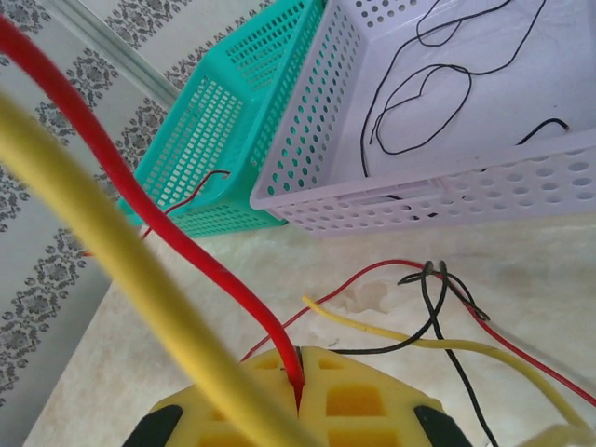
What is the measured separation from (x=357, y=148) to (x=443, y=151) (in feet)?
0.336

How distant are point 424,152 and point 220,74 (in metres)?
0.419

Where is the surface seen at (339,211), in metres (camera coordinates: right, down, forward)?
(0.033, -0.012, 0.293)

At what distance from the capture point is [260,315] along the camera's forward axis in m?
0.076

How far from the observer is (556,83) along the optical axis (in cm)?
28.2

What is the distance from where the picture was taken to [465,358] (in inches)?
8.88

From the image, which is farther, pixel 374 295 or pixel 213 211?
pixel 213 211

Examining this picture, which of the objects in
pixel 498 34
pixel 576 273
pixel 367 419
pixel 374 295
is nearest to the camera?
pixel 367 419

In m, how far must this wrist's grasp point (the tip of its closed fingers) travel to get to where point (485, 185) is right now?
0.177

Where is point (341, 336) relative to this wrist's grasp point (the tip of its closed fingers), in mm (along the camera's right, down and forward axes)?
(33, 51, 197)

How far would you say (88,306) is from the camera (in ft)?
2.180

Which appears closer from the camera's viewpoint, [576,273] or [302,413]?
[302,413]

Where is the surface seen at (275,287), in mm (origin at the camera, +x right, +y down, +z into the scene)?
(-23, 60, 368)

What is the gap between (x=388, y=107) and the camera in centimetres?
38.7

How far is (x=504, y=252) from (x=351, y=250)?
0.125m

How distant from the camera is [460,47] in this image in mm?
373

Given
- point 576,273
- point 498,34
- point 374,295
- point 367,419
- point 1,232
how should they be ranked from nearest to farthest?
point 367,419 → point 576,273 → point 374,295 → point 498,34 → point 1,232

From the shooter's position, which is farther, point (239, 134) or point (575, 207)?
point (239, 134)

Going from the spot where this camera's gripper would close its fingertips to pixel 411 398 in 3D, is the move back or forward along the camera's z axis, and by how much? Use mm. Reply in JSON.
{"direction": "back", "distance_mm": 27}

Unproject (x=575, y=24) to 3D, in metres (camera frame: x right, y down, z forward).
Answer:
(0.227, -0.167, 0.299)

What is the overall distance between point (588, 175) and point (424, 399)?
189 mm

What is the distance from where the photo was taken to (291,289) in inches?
13.83

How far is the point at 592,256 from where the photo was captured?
21.1 centimetres

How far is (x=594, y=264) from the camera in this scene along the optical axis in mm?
209

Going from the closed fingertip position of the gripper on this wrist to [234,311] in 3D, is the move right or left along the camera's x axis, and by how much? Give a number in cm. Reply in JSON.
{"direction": "left", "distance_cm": 6.8}

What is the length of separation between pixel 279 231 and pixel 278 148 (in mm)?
101

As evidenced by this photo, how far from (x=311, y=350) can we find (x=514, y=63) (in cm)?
34.3
